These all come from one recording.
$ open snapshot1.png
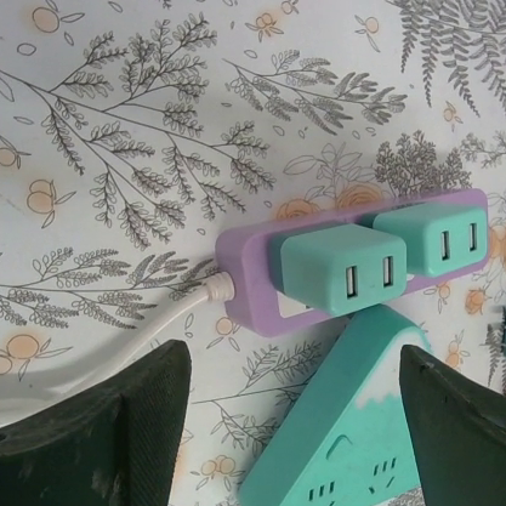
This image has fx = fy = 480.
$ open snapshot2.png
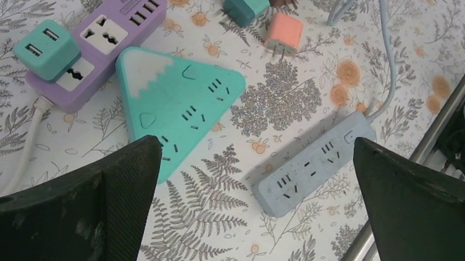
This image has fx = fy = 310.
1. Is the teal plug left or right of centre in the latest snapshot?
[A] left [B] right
A
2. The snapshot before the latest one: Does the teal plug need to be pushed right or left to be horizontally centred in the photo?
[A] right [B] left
B
